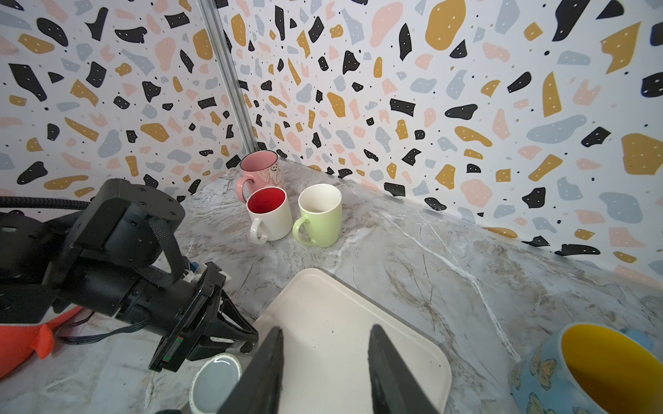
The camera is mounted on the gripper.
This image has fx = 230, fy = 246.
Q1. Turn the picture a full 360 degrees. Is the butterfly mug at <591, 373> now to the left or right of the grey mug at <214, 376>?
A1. right

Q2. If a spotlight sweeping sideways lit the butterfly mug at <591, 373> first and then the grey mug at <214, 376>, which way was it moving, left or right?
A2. left

